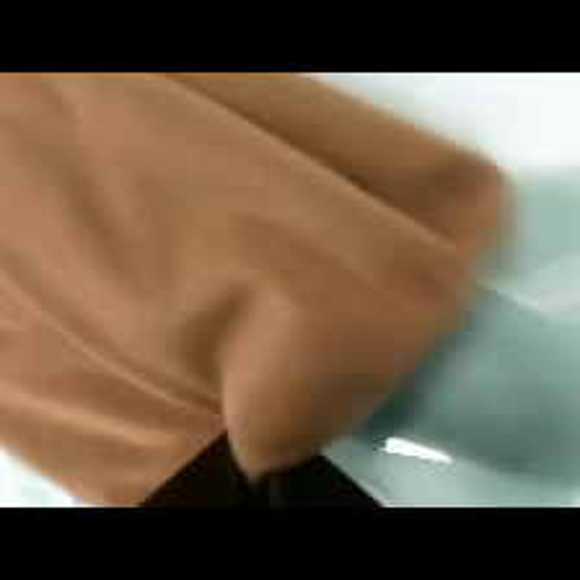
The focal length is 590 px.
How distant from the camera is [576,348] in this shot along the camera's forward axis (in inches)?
4.23

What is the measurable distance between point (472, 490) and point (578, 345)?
46mm

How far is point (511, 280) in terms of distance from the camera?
0.11 meters

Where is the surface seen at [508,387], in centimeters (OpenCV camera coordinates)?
(5.1, 1.3, 11.9)

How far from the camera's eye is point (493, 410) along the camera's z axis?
0.12 m

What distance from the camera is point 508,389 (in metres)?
0.12

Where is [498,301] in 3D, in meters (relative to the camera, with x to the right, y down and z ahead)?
(0.047, -0.004, 0.113)

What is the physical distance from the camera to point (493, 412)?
0.12 metres

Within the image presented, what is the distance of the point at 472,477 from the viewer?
0.445 ft

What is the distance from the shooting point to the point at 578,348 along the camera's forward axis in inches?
4.23

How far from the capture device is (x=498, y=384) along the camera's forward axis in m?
0.12

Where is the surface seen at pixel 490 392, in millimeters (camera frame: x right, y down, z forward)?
(49, 14, 122)

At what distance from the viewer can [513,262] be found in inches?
4.25
